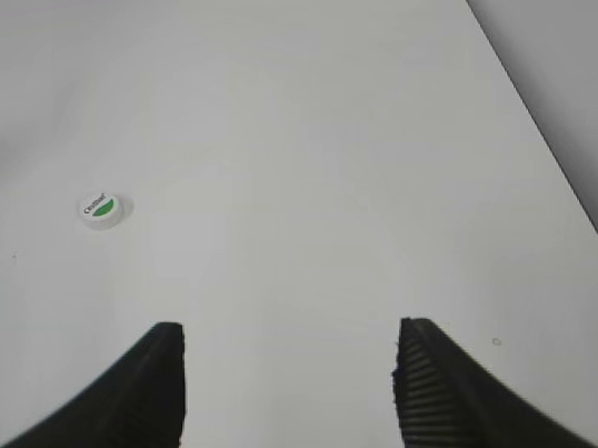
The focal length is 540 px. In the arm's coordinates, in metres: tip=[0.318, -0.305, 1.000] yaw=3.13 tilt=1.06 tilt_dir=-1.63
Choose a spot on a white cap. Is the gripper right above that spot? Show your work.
White cap: pixel (100, 210)
Going straight down, the gripper lands: below the picture
Gap right in the picture ~ -0.130 m
Gap up in the picture ~ 0.234 m
Picture right, in the arm's axes = (cos(yaw), sin(yaw)) = (cos(3.13), sin(3.13)) = (-1.000, 0.012)
Picture up, in the arm's axes = (-sin(yaw), cos(yaw)) = (-0.012, -1.000)
Move = gap right * picture right + gap up * picture up = -0.130 * (-1.000, 0.012) + 0.234 * (-0.012, -1.000) = (0.127, -0.236) m
Target = tip + move = (0.318, -0.305) + (0.127, -0.236) = (0.445, -0.541) m
Distance to move = sqrt(0.127**2 + (-0.236)**2) = 0.268 m
Lined up (within 0.02 m)? 0.268 >= 0.02, so no
